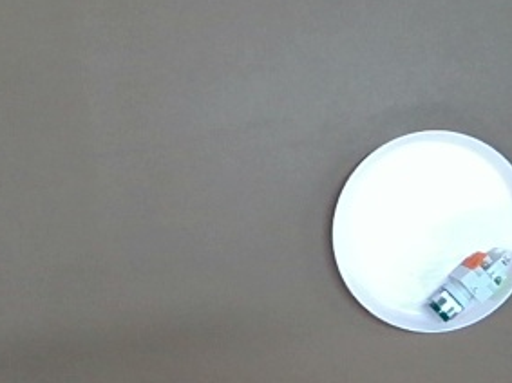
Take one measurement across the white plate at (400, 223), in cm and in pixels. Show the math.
True span ≈ 18.6 cm
Edge pixels: (433, 130), (433, 333)
Apparent span = 333 − 130 = 203 px
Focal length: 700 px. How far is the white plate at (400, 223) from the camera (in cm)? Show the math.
Distance = focal length × true span ÷ apparent span = 700 × 18.6 ÷ 203 = 64.1 cm
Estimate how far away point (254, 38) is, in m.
0.64
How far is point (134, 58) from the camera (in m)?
0.64
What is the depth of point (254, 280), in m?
0.66
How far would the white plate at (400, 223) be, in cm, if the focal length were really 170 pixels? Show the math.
Distance = focal length × true span ÷ apparent span = 170 × 18.6 ÷ 203 = 15.6 cm
